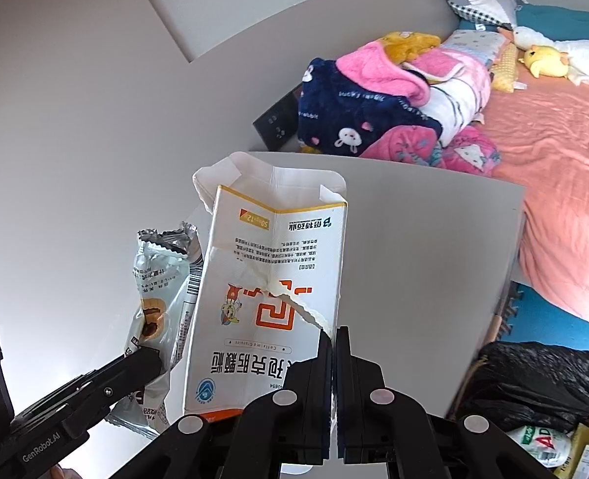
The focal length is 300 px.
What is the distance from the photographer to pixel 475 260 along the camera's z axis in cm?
24.0

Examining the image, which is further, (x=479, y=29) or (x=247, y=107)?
(x=479, y=29)

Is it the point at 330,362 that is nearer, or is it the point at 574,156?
the point at 330,362

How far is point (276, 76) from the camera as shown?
583 mm

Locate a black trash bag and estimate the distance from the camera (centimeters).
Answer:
(574, 388), 19.3 centimeters

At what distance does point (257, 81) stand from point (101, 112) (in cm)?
31.5

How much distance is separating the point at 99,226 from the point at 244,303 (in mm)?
416

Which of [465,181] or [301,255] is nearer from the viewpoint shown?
[301,255]

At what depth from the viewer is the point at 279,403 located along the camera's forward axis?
73 mm

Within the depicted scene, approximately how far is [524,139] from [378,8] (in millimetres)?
612

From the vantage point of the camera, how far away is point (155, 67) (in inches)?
15.98

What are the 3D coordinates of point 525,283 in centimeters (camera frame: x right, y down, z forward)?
(67.5, 11.9, 69.2)

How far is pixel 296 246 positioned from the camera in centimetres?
13.7

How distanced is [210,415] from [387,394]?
0.080 m

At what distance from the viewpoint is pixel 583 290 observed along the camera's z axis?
1.739 feet

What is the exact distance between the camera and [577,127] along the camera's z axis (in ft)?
1.870

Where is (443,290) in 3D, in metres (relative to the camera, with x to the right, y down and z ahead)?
(0.129, 0.044, 0.238)

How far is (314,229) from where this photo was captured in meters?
0.135
